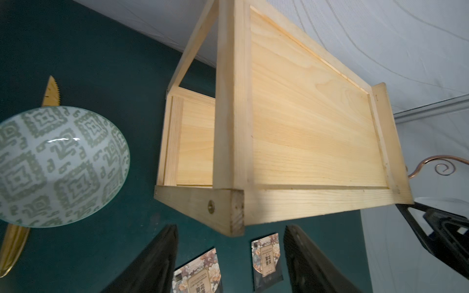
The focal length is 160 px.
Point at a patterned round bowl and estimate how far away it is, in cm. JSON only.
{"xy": [66, 155], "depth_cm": 20.9}
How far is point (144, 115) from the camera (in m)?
0.278
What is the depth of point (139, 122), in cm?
27.1
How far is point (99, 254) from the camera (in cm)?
21.3
